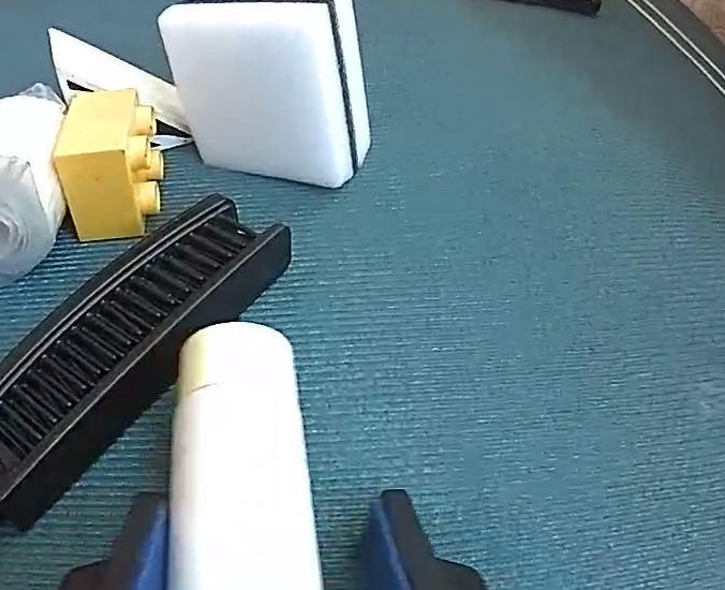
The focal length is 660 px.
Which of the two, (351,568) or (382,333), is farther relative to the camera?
(382,333)

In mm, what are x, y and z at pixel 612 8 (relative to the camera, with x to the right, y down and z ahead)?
(141, -157, 320)

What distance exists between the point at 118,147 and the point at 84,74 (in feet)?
0.13

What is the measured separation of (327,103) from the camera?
0.17 meters

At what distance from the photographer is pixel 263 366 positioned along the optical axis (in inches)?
5.10

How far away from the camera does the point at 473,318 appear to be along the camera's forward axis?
0.530 feet

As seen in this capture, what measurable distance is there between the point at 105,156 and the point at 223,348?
0.205ft

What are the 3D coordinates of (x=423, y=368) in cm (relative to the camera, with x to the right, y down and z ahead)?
(1.4, 1.7, 15.1)

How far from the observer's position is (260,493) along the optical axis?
109 millimetres

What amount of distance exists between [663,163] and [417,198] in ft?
0.33

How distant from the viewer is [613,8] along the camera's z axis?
1.050ft

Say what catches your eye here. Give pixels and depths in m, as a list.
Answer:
- comb [105, 366]: 0.131 m
- cream tube [245, 581]: 0.096 m

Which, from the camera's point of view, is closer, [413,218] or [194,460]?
[194,460]

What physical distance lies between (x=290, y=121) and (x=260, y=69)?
0.02 meters

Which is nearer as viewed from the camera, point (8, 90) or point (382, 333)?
point (382, 333)

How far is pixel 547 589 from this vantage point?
11.7cm

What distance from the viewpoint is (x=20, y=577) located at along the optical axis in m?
0.11

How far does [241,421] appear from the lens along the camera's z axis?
0.12 meters
